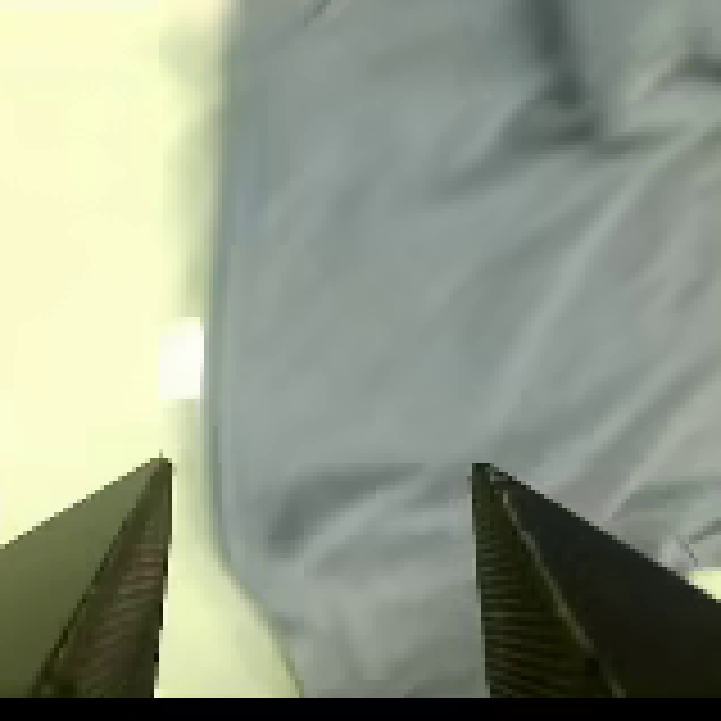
From the lens, point (278,569) is about 33.5 centimeters away.
Measured from the camera, the farther of point (324,197) and point (460,655) is point (460,655).
Along the camera's viewing axis, point (646,396) is 37.2 centimeters out.
From where the picture was taken, point (365,510) is about 33.8 centimeters away.
From the lens, point (578,129) is about 28.7 centimeters away.
The picture puts point (537,265) at a depth of 31.0 centimeters.
Point (537,265) and point (646,396) sit about 8.7 centimeters from each other.
